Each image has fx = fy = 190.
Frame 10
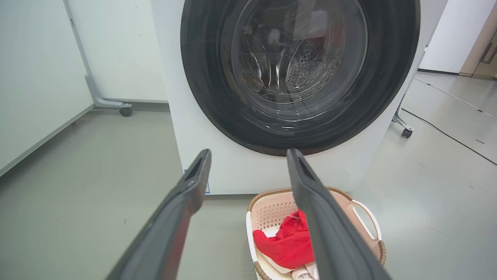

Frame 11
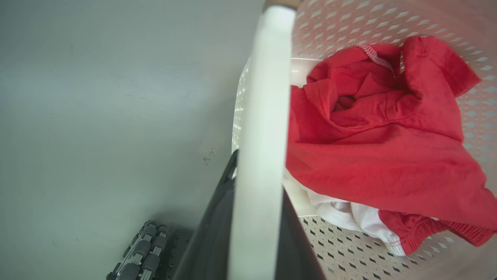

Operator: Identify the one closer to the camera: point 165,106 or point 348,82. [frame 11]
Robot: Point 348,82.
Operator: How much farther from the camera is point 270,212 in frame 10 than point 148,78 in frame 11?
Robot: 22.3 cm.
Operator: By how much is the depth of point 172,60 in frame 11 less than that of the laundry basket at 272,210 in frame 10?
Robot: 22.7 cm.
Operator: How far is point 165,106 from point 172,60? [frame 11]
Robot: About 7.8 cm.
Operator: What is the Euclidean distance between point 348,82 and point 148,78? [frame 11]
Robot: About 30.7 cm.
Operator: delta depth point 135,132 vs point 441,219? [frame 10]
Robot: About 33.5 cm.
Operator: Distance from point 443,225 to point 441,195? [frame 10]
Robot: About 19.8 cm.
